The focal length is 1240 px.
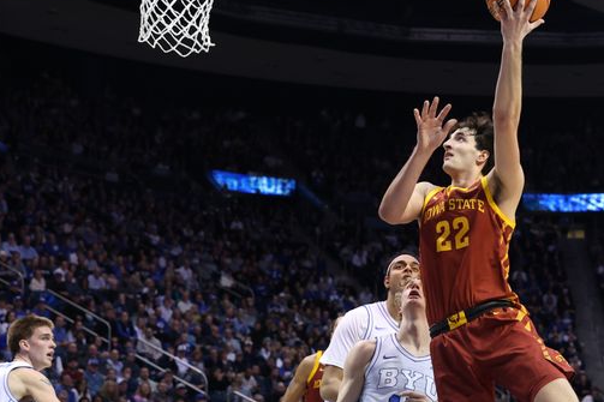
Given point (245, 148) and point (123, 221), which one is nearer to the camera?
point (123, 221)

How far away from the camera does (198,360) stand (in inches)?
834

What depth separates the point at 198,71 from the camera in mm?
32629

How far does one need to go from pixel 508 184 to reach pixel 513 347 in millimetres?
759

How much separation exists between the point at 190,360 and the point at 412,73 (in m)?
13.7

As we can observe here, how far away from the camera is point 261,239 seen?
29.3 metres

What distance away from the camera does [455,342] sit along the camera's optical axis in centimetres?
561

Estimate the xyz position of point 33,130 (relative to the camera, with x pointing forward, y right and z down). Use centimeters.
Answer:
(2786, -597, -157)

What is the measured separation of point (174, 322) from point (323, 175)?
11.2 metres

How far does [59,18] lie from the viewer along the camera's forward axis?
28.4 m

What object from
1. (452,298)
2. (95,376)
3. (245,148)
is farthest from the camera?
(245,148)

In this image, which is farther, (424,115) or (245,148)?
(245,148)

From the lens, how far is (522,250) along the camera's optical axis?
3130 centimetres

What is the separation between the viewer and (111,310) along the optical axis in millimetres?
21100

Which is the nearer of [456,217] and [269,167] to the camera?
[456,217]

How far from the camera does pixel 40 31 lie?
96.4ft

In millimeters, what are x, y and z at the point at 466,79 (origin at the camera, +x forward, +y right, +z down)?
(32908, 4381, -3231)

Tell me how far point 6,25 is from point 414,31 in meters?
9.60

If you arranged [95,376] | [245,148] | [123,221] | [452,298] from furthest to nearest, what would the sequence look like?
[245,148], [123,221], [95,376], [452,298]

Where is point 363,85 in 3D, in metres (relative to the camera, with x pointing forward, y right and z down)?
(33.75, 1.67, -3.14)

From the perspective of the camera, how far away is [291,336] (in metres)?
24.2

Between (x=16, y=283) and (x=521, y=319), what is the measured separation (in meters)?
16.8

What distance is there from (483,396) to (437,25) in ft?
84.1
